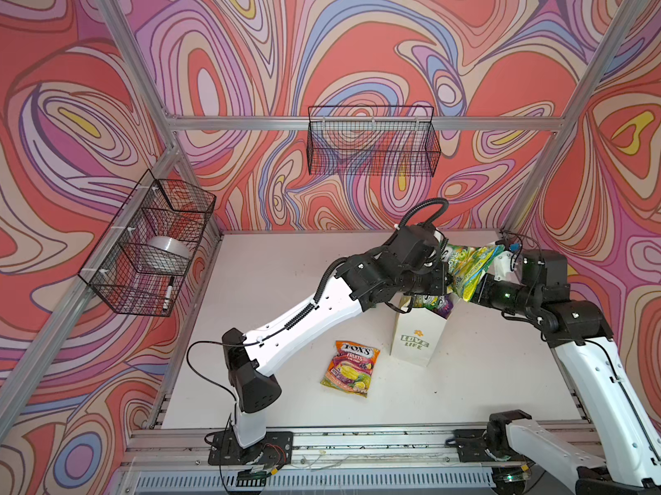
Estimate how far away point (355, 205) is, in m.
1.198
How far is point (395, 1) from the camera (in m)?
0.746
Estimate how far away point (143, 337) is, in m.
0.830
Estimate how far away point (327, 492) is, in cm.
69.0
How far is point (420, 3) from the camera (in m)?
0.747
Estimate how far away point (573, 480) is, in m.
0.469
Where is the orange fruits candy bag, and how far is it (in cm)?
(350, 366), 84.7 cm
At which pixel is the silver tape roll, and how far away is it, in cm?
(171, 244), 75.1 cm
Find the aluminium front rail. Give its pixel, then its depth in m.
(143, 449), 0.756 m
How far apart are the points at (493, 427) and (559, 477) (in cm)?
16.8
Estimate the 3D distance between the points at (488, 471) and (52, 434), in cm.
91.6
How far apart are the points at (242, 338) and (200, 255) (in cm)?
82.9
